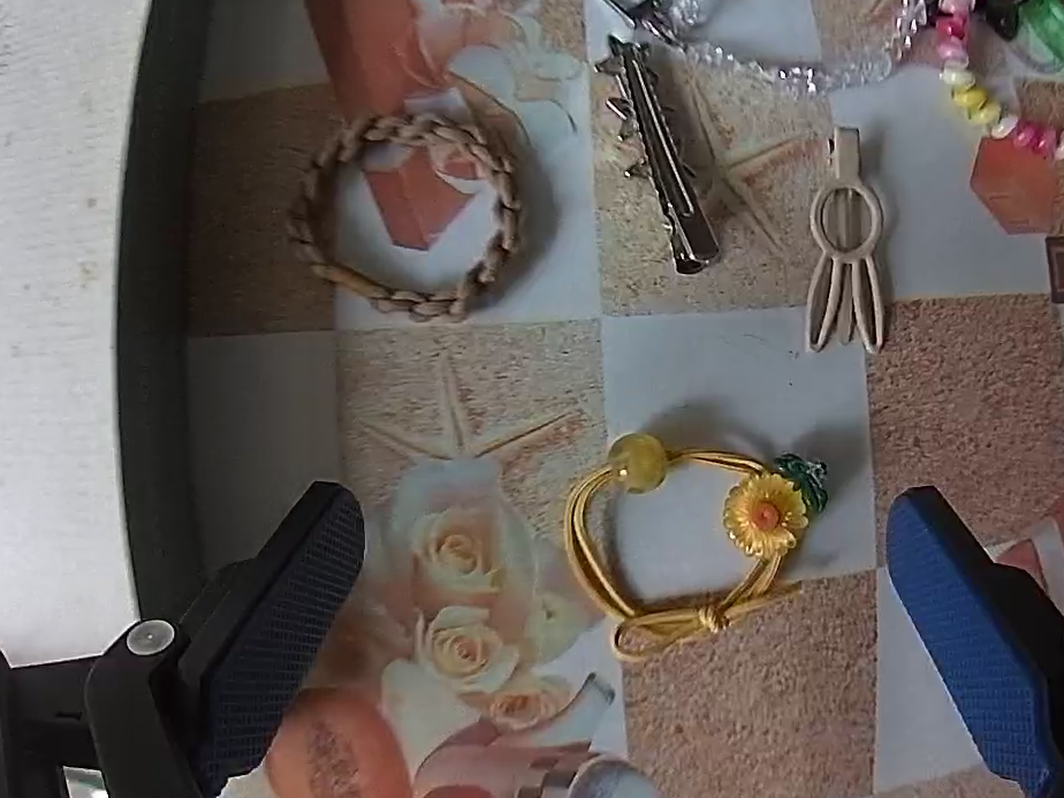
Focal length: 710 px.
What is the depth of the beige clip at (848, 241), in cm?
17.3
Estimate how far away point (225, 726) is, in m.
0.060
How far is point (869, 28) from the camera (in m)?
0.184
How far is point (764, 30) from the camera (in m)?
0.181
